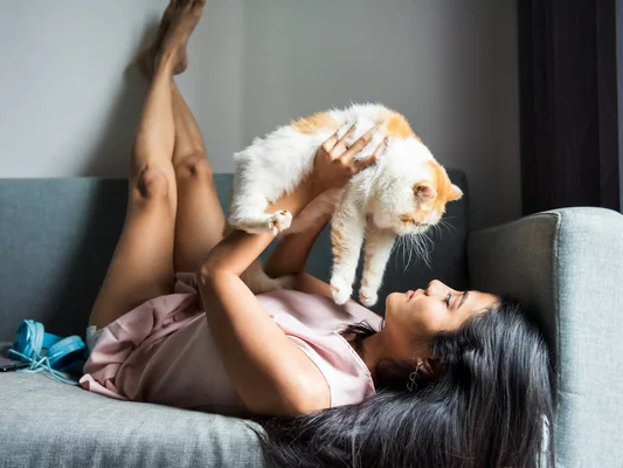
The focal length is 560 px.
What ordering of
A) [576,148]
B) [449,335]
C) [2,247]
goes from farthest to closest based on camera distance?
[2,247], [576,148], [449,335]

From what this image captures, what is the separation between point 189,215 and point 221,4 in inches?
33.0

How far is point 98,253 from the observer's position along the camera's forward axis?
63.9 inches

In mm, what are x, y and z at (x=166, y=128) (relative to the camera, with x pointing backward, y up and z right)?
(-1552, 297, -407)

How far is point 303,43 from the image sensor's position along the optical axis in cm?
184

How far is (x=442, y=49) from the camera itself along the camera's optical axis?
5.87ft

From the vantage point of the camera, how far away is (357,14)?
182cm

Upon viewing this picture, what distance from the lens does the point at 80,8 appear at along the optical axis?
1.81 metres

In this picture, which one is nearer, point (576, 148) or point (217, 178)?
point (576, 148)

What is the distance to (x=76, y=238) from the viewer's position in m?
1.62

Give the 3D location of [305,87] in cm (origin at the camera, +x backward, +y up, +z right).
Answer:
(-184, 49, -2)

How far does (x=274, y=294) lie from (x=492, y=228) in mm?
562

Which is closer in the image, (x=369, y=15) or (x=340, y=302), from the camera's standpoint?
(x=340, y=302)

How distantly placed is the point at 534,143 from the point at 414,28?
547 millimetres

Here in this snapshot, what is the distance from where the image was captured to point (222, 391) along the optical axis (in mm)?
1006

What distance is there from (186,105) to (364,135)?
2.86ft

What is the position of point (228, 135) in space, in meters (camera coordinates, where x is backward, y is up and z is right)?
(-1.87, 0.33, -0.28)

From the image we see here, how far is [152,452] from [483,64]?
1502 millimetres

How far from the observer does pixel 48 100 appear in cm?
179

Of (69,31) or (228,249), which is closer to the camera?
(228,249)

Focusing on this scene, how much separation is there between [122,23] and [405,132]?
120 cm

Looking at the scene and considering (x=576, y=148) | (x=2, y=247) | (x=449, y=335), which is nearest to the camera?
(x=449, y=335)

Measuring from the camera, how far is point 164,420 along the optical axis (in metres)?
0.90
